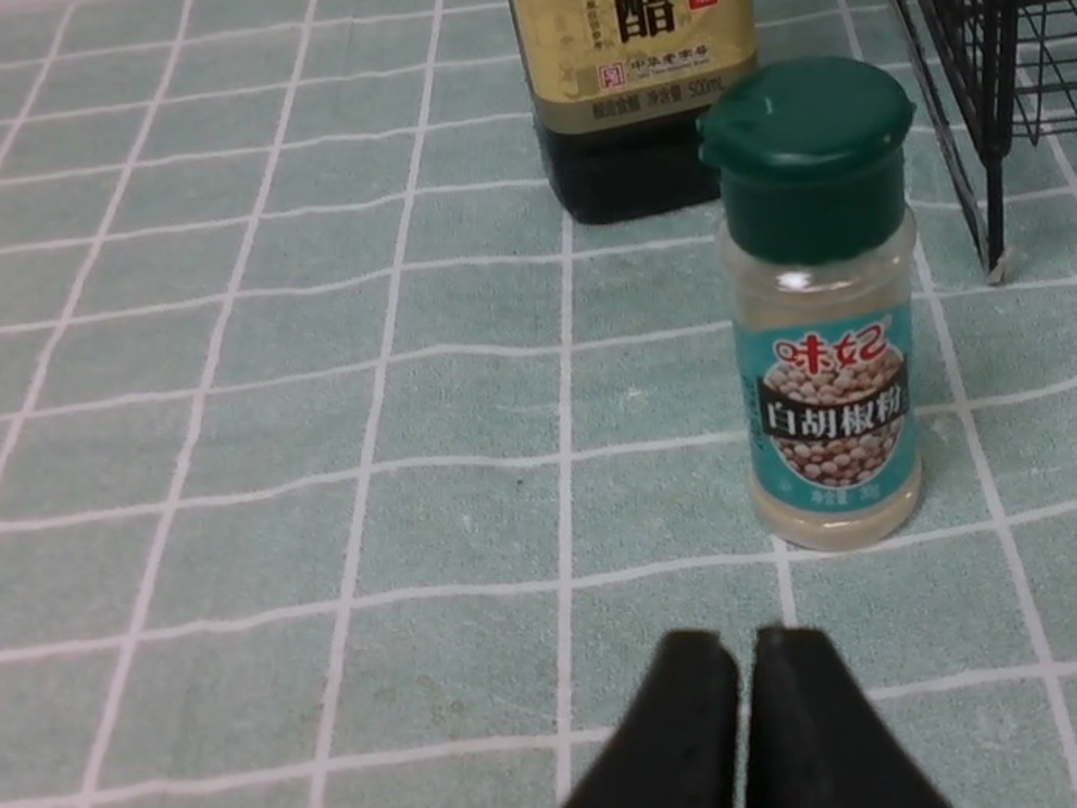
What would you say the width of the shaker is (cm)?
Roughly 3.4 centimetres.
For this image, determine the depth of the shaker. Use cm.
The camera is 25.8 centimetres from the shaker.
